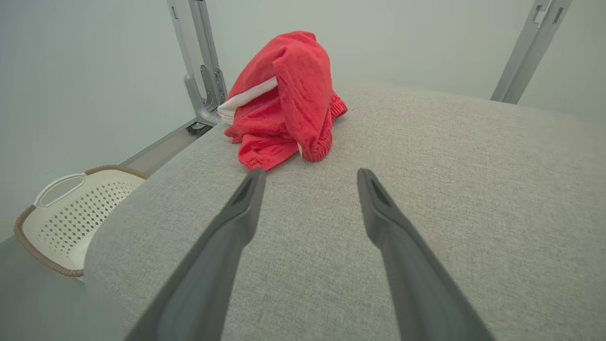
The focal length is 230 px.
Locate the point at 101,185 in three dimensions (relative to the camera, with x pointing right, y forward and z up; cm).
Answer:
(-53.2, 59.8, -6.1)

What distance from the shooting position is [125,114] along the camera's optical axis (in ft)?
2.265

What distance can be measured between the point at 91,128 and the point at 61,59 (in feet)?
0.590

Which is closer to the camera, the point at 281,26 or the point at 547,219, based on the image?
the point at 547,219

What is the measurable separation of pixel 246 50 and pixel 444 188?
0.853 metres

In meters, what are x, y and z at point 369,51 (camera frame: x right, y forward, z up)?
(0.207, 0.705, 0.342)

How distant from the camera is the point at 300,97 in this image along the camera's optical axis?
0.216 metres

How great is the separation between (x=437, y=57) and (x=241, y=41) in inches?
25.90

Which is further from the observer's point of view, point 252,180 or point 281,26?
point 281,26

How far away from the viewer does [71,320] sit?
0.449m

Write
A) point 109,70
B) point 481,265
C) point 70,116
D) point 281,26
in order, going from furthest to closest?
point 281,26
point 109,70
point 70,116
point 481,265

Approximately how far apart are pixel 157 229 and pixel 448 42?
2.544ft

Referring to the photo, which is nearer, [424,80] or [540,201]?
[540,201]

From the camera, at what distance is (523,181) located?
22.5 centimetres

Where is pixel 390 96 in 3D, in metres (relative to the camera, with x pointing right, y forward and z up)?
(0.151, 0.393, 0.113)

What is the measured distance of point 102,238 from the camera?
0.223m

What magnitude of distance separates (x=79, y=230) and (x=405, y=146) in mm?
802

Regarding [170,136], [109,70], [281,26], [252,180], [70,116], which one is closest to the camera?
[252,180]

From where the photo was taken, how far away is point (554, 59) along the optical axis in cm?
54.7

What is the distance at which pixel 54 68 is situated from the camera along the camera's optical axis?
0.512 m

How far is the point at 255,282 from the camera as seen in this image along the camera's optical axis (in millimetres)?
174

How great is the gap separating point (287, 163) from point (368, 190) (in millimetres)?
178

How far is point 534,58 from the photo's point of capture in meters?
0.565
